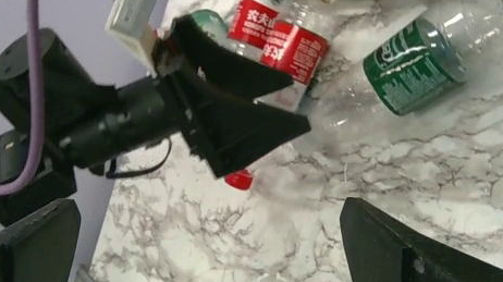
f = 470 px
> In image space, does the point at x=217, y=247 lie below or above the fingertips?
below
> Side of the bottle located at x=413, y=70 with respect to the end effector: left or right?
right
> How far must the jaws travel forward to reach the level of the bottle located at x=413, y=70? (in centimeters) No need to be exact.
20
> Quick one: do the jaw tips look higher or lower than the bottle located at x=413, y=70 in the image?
lower
